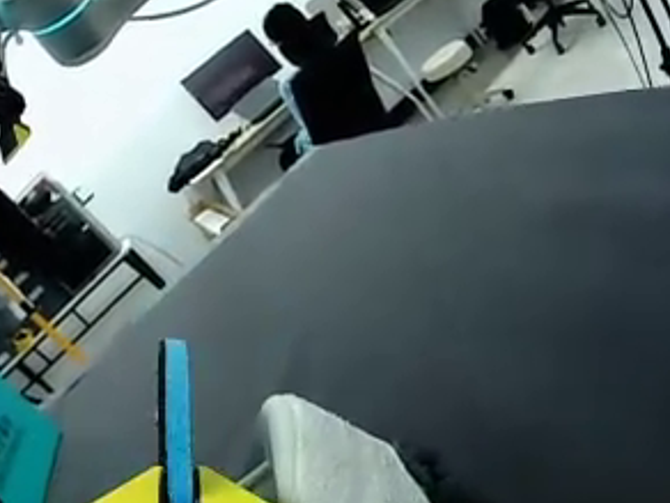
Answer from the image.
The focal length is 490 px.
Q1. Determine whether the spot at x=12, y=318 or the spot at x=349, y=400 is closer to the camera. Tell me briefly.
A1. It's the spot at x=349, y=400.

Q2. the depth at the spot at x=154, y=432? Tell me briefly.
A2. Estimated at 42.0 centimeters.

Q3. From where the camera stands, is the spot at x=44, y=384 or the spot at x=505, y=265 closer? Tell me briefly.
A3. Closer: the spot at x=505, y=265

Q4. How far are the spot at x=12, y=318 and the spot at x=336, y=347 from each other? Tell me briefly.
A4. I'd say 264.4 centimeters.

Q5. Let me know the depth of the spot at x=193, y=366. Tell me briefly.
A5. Its depth is about 49.7 centimeters.

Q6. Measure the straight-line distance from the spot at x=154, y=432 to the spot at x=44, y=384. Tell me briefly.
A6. 302.6 centimeters or so.

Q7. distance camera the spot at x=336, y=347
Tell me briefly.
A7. Estimated at 35.8 centimeters.

